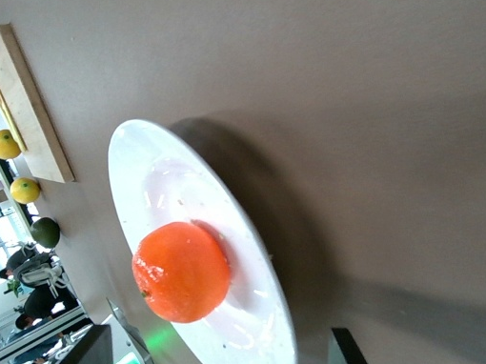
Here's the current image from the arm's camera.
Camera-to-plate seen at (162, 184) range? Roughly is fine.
~29 cm.
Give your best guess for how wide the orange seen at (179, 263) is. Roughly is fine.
~6 cm.
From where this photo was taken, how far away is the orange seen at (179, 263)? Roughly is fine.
~24 cm.
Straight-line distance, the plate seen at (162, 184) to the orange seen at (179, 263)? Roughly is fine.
~8 cm.
